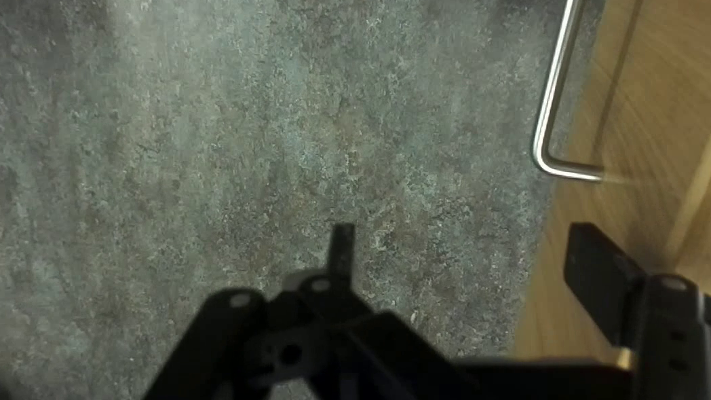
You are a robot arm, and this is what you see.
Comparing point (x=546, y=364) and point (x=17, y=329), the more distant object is point (x=17, y=329).
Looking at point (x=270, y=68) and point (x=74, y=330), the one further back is point (x=74, y=330).
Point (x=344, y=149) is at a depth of 3.6 ft.
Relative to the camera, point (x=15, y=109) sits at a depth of 4.3 ft.
